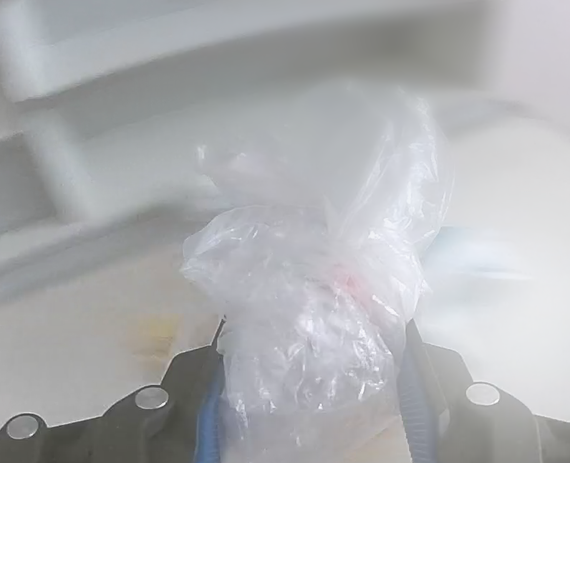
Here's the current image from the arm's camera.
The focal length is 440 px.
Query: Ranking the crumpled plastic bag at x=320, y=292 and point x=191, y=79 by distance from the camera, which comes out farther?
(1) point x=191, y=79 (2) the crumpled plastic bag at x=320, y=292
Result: 1
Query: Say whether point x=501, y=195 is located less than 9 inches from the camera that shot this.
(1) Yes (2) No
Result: 2
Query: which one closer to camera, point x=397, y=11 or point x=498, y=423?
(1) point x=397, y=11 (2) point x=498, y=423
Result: 2
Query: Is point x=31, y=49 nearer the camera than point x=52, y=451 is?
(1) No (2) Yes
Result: 1
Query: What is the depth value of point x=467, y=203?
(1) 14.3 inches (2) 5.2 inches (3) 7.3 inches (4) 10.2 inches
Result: 1
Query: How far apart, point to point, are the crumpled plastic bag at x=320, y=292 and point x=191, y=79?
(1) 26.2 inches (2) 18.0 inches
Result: 2
